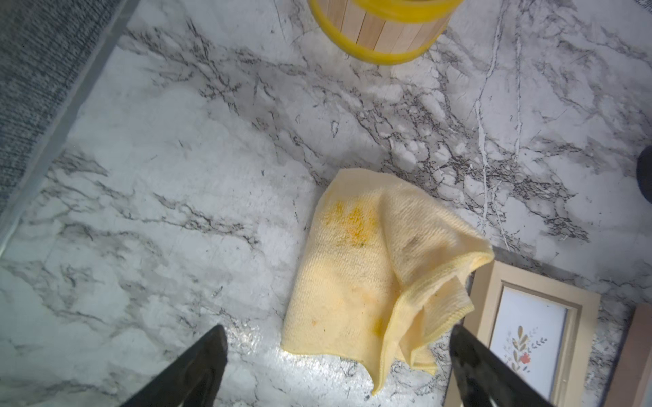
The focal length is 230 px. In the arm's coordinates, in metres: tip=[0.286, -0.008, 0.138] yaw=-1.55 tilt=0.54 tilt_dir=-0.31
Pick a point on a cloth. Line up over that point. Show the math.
Cloth: at (370, 268)
Going straight down, the gripper lands at: (308, 274)
Gap right in the picture ≈ 0.048 m
Gap up in the picture ≈ 0.005 m
Picture right, in the arm's axes = (cos(yaw), sin(yaw)) = (cos(-1.55), sin(-1.55)) = (0.021, -1.000)
Picture up, in the arm's axes = (-sin(yaw), cos(yaw)) = (1.000, 0.021)
Move = gap right × picture right + gap up × picture up = 0.048 × (0.021, -1.000) + 0.005 × (1.000, 0.021) = (0.006, -0.048) m
New position = tip + move = (0.286, -0.008) + (0.006, -0.048) = (0.292, -0.056) m
Distance to move = √(0.006² + (-0.048)²) = 0.048 m
Lined up to begin with (within 0.02 m)? 0.048 ≥ 0.02, so no
